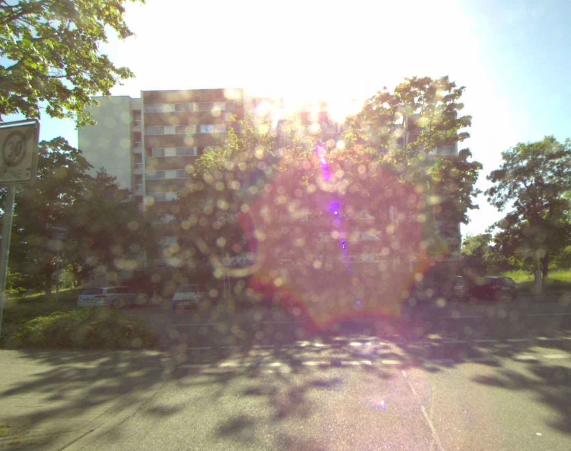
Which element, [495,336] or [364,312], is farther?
[364,312]

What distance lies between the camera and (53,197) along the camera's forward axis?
3374cm

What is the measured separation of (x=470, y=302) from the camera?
1970 centimetres

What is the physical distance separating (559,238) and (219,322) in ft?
83.2

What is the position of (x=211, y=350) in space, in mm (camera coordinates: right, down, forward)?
(-1667, 2961, 8901)

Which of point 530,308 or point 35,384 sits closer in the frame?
point 35,384

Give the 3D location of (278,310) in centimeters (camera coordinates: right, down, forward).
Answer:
(-26, 467, 2018)

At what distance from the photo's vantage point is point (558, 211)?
27.2 metres

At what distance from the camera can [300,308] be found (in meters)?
20.5

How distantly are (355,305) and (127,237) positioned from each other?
58.6 ft

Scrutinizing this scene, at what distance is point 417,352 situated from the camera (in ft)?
23.8

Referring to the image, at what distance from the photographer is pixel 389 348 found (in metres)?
7.83

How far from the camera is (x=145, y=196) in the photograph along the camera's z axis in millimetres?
54073

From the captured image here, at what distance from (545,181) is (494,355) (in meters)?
30.6

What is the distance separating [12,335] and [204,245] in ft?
83.7

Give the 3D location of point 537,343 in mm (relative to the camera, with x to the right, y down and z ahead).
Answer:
(5759, 2661, 7385)

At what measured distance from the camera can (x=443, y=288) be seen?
20.3m

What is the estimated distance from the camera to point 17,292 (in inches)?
1956

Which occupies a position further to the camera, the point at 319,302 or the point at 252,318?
the point at 319,302

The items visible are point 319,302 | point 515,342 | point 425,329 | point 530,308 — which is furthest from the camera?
point 319,302

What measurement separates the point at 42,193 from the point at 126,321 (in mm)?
31770

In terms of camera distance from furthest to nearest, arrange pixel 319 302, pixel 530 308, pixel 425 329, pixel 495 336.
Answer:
pixel 319 302 > pixel 530 308 > pixel 425 329 > pixel 495 336

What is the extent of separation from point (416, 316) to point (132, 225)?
2168 cm
